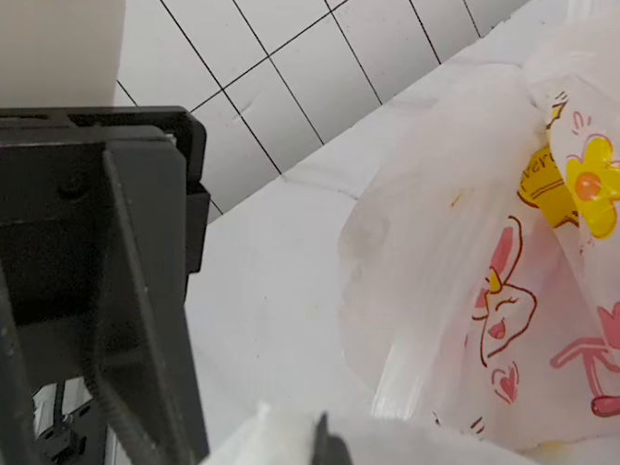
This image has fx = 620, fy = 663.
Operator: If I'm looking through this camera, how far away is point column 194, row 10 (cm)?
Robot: 60.6 centimeters.
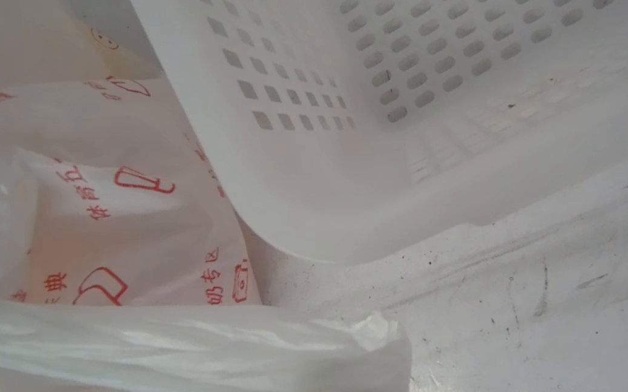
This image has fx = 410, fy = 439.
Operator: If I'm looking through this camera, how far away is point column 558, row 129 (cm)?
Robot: 9.9 centimeters.
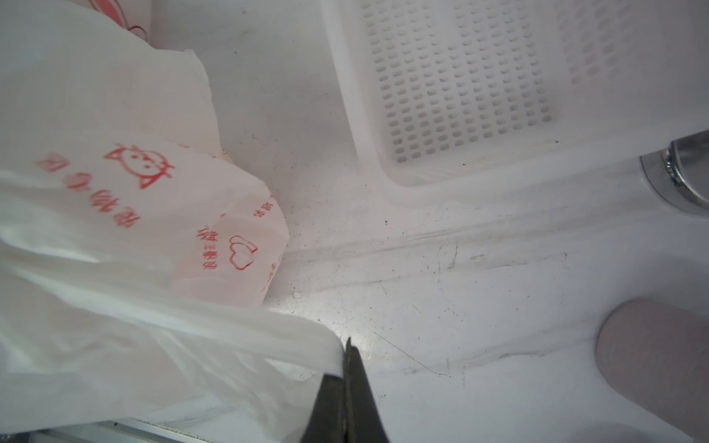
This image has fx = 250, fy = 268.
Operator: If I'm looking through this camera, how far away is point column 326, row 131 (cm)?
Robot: 27.6 centimeters.
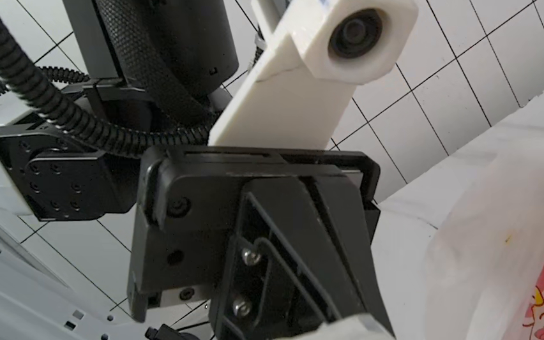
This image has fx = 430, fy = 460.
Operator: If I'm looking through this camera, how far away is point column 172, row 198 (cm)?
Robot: 14.6 centimeters.
